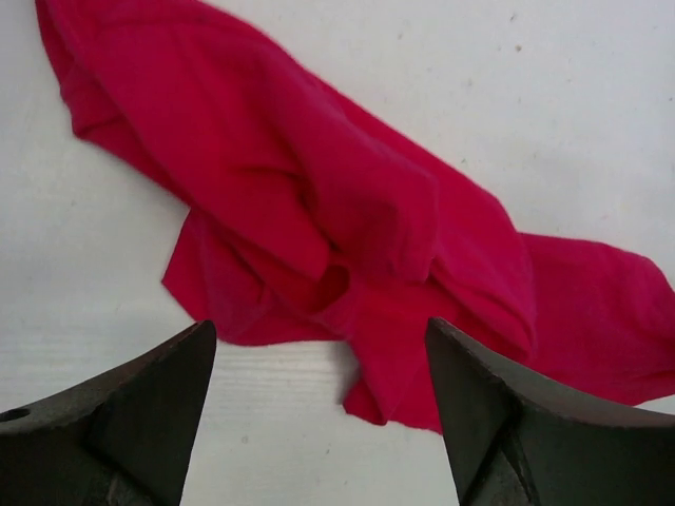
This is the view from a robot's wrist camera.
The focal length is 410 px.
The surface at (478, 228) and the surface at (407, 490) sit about 8.8in from each other.
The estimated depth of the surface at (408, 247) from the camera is 8.2in.
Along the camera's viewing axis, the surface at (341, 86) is 11.8in out.
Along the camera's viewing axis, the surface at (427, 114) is 13.1in out.
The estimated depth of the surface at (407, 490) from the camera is 13.3in.
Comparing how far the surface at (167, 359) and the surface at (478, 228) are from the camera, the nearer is the surface at (167, 359).
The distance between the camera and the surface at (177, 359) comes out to 4.4in.
